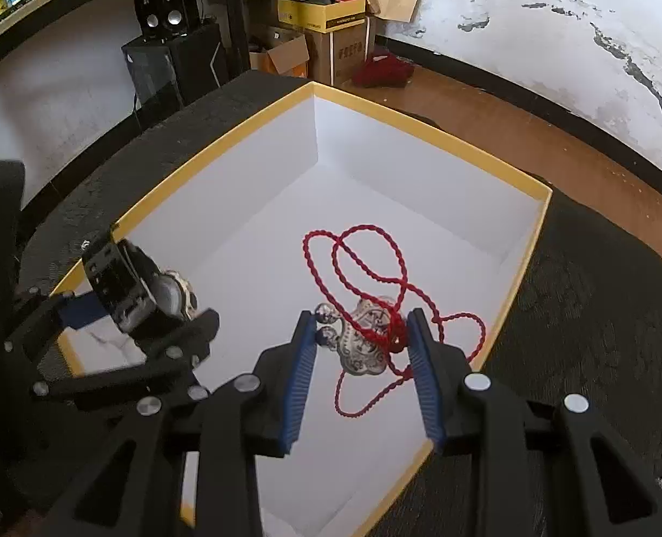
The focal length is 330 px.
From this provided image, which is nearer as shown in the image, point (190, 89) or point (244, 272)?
point (244, 272)

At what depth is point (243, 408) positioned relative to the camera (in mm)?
73

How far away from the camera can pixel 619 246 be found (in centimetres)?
30.2

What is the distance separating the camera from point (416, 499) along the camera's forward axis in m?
0.199

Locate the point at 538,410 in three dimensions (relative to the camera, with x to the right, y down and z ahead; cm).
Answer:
(5.3, 3.9, 6.9)

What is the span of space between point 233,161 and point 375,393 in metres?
0.224

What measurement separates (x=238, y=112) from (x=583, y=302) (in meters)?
0.514

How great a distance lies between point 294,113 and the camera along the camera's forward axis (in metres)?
0.292

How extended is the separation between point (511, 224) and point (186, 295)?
0.833 feet

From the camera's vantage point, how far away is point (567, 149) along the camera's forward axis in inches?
41.77

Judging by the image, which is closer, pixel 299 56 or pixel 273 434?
pixel 273 434

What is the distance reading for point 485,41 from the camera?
1.079 metres

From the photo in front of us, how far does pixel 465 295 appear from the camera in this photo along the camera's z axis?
0.925 ft

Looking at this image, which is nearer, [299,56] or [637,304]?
[637,304]

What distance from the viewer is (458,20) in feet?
3.512

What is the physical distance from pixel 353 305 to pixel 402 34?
158.1cm

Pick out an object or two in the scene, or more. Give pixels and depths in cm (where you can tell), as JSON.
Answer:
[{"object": "cord", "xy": [362, 257]}, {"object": "yellow-rimmed box", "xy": [523, 255], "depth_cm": 18.8}, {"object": "red-cord pendant", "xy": [363, 339]}, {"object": "floor", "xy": [550, 146], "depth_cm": 107.0}]

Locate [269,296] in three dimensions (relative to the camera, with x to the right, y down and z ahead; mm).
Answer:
(-55, 25, 290)
